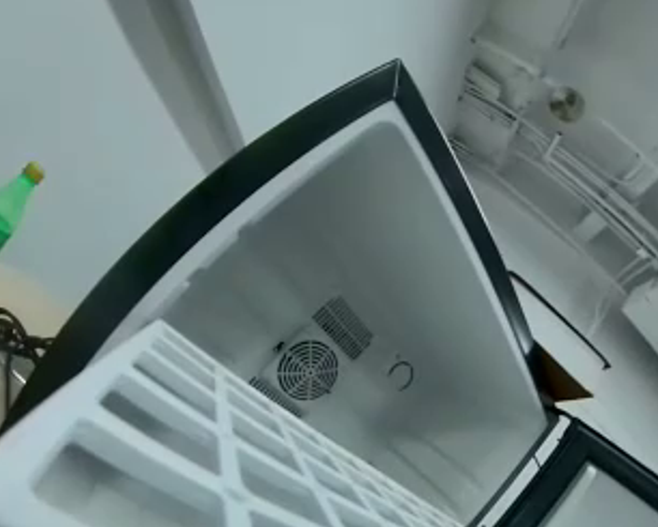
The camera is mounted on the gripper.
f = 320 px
How do the surface at (633, 158) and the surface at (108, 472) compare, which is closer to the camera? Answer: the surface at (108, 472)
what is distance of the surface at (620, 336) to the camera Answer: 1.695 metres
Estimate how far from the lens the surface at (379, 414) is. Answer: 0.444 metres
Please tell me the depth of the surface at (284, 188) as seen from the camera. Answer: 0.189 metres
The surface at (521, 310) closer than 0.5 metres to the lens? Yes or no? Answer: yes
Tell me how far into the scene the surface at (583, 431) sits, measured from the camera. Answer: 0.252 metres
How far does the surface at (583, 431) sit from the surface at (379, 414)? Answer: 0.289 metres
